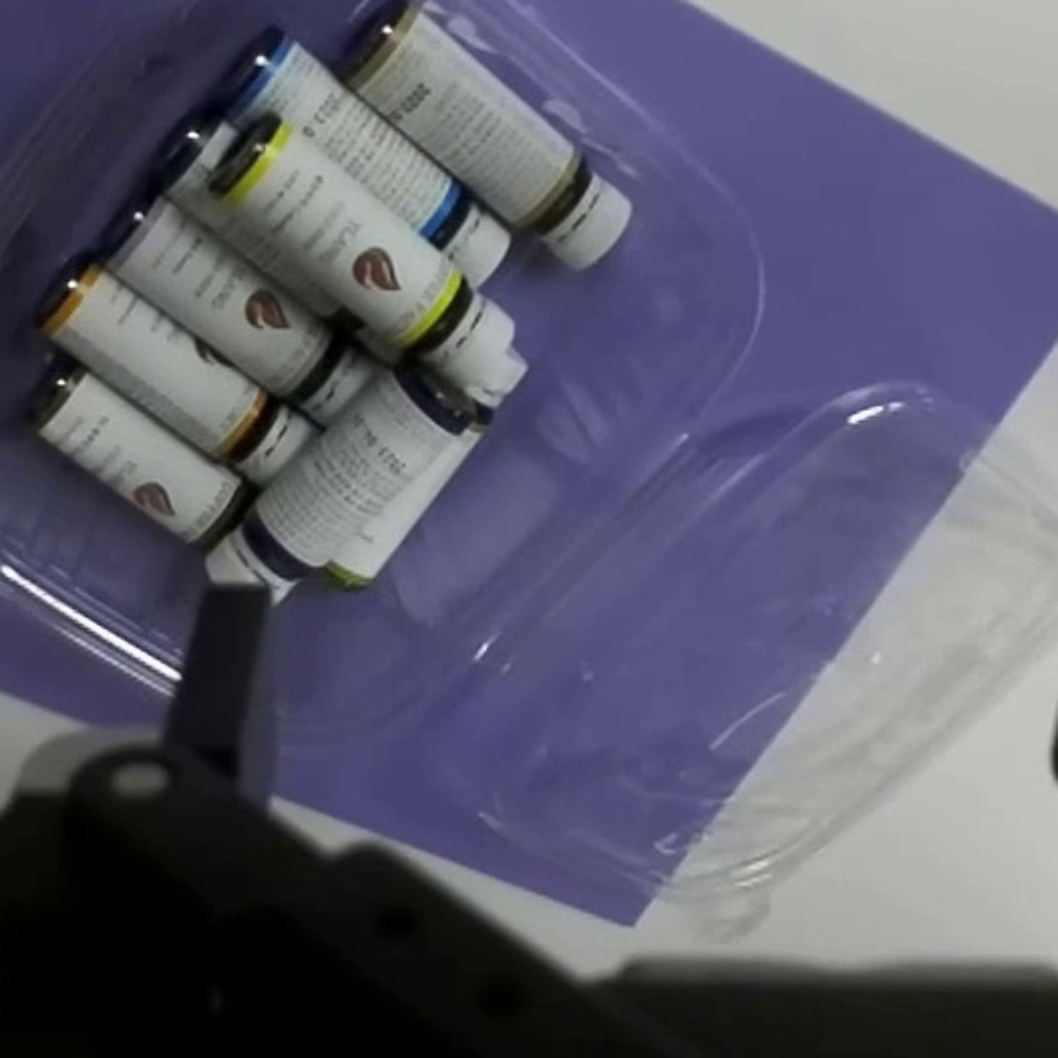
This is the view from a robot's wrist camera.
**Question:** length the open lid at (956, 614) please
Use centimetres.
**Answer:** around 18.9 centimeters

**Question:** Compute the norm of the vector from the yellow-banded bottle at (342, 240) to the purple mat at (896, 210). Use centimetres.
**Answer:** Estimated: 15.5 centimeters.

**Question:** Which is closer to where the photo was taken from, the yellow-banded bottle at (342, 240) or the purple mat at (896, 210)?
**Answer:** The yellow-banded bottle is closest.

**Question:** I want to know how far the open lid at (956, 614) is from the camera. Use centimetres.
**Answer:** I'd say 44.9 centimeters.

